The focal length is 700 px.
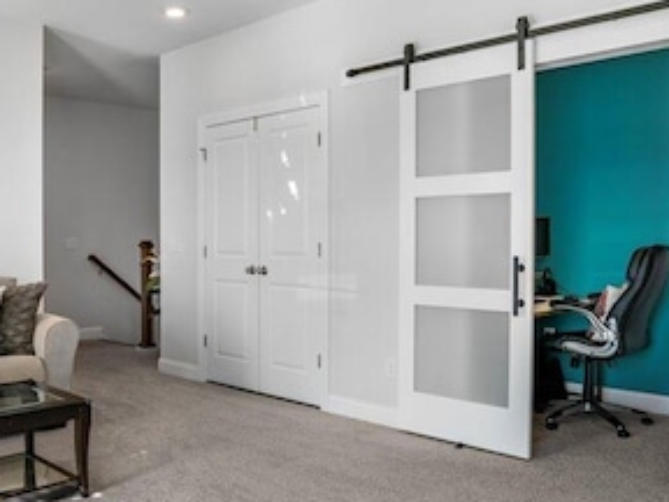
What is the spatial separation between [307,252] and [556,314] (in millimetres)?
2084

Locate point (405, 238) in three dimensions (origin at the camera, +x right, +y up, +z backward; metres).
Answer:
(0.41, 0.08, -4.29)

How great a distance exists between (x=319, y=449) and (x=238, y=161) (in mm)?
2400

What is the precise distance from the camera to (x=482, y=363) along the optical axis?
13.1 feet

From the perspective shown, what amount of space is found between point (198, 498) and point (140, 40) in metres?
3.96

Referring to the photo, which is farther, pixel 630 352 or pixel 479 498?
pixel 630 352

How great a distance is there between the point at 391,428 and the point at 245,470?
3.93 feet

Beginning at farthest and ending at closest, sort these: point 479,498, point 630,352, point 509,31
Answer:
1. point 630,352
2. point 509,31
3. point 479,498

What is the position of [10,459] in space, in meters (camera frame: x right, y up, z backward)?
(-1.62, -1.04, -3.35)

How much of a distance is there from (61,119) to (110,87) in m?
0.88

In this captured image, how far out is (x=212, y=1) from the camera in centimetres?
475

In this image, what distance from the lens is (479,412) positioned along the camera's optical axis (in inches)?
157

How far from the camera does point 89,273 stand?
314 inches

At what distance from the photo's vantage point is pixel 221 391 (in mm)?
5300

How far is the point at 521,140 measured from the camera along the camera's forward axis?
12.3 ft

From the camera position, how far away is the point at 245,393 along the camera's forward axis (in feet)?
17.2

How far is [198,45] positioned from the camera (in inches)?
224

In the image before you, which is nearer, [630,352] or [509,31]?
[509,31]

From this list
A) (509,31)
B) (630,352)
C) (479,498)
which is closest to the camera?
(479,498)

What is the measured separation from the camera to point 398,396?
4.37 m

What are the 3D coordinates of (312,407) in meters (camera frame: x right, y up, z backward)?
(-0.17, -1.09, -4.85)

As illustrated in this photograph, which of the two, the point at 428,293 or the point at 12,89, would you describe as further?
the point at 12,89

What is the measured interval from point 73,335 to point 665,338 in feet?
13.1
